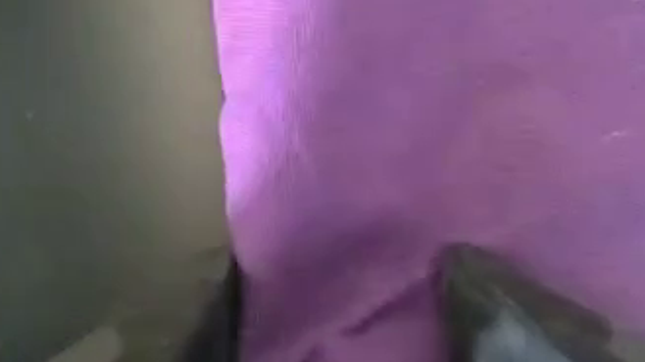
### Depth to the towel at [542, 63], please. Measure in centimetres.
10.3 cm

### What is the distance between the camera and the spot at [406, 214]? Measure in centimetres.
9.9 cm

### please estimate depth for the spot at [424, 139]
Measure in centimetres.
10.0 cm

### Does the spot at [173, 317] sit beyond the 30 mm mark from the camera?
yes

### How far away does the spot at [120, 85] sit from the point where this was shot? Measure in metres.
0.106 m

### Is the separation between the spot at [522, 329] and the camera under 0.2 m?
yes

